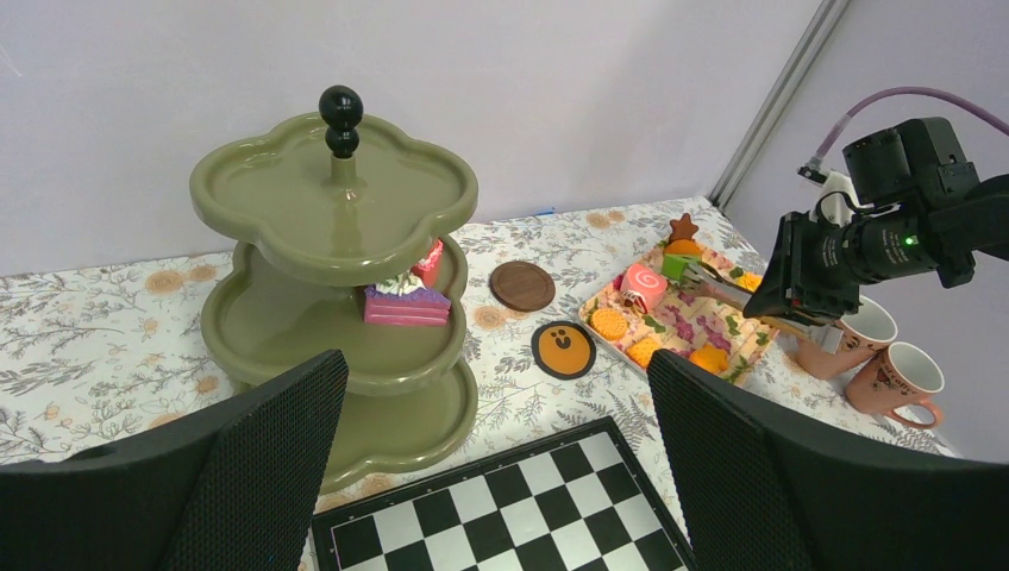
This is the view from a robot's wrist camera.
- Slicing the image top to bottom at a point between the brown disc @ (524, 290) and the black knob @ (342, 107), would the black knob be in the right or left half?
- left
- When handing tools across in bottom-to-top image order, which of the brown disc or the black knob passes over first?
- the brown disc
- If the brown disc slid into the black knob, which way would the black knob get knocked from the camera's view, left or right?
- left
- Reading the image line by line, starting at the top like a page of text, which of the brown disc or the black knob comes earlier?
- the black knob
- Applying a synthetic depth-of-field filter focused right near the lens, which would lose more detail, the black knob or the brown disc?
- the brown disc
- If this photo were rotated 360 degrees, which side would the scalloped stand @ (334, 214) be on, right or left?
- left
